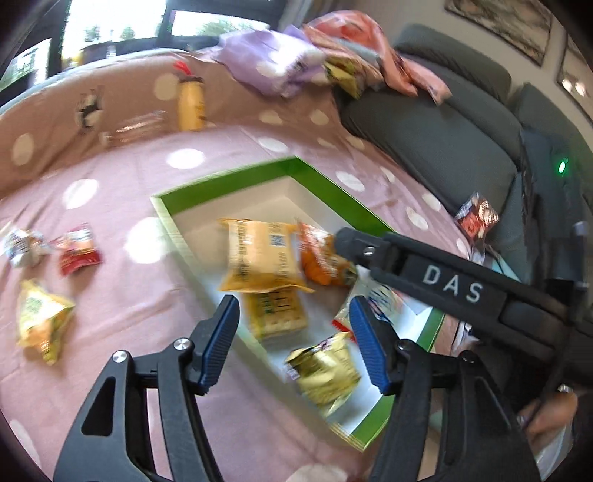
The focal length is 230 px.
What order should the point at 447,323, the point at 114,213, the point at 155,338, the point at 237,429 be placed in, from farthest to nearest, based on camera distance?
the point at 447,323
the point at 114,213
the point at 155,338
the point at 237,429

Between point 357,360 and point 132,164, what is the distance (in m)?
0.45

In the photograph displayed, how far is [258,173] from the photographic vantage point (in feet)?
0.91

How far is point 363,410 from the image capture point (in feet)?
0.55

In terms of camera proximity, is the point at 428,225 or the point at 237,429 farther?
the point at 428,225

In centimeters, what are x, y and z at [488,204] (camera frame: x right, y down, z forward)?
(54.6, -10.8, 47.1)

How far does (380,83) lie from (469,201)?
50.8 cm

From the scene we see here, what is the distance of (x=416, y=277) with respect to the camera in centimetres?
7.1

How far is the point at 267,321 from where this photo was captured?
19.5 centimetres

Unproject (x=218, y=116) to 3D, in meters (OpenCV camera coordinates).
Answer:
(-0.202, -0.326, 0.498)

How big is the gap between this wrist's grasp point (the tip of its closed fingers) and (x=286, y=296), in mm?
91

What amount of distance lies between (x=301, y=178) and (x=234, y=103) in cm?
37.2

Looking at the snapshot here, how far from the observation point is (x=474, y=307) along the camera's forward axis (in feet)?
0.17

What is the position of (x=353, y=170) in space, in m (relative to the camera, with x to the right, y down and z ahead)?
(0.136, -0.177, 0.525)

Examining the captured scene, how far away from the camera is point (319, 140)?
1.948 feet

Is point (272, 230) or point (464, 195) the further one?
point (464, 195)

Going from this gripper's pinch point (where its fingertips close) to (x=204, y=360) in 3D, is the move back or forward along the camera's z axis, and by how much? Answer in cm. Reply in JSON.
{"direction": "back", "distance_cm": 6.2}

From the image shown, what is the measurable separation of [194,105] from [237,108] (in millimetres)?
135

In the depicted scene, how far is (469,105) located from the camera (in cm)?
55.2

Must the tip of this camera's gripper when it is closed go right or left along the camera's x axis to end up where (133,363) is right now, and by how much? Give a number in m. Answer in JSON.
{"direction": "left", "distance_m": 0.063}

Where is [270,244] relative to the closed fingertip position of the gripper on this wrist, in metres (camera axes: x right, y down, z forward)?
(-0.026, -0.033, 0.088)

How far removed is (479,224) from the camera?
490 millimetres

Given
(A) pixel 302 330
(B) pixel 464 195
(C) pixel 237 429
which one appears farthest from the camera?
(B) pixel 464 195

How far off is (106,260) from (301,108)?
2.266 ft

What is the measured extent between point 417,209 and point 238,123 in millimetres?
503

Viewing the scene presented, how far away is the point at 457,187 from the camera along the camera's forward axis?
570 millimetres

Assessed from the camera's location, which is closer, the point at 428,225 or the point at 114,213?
the point at 114,213
